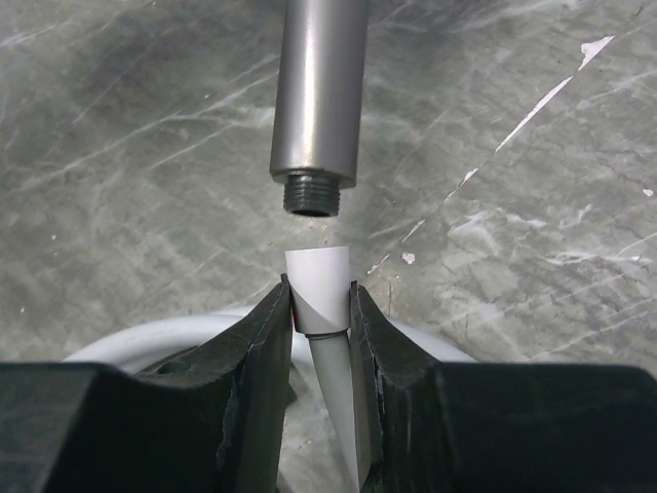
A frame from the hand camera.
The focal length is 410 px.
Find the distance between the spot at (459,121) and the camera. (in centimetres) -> Approx. 22.5 cm
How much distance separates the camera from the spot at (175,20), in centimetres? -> Approx. 28.4 cm
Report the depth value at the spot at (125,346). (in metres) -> Approx. 0.191 m
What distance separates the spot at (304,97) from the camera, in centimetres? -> Approx. 13.9 cm
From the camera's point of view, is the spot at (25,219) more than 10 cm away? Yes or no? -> Yes
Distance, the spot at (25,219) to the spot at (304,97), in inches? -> Approx. 8.5 in
